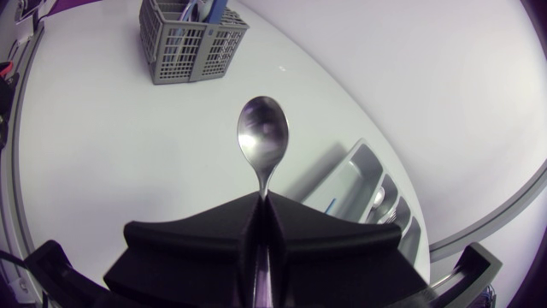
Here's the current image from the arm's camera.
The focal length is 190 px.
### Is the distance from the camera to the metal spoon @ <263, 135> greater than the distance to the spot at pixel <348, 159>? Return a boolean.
False

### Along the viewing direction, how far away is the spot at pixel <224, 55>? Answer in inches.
12.1

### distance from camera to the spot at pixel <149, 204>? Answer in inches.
7.2

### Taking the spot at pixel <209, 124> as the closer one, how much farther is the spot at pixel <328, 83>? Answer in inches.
12.9

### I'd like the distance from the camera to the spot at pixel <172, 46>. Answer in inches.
9.1

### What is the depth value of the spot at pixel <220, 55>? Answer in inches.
11.8

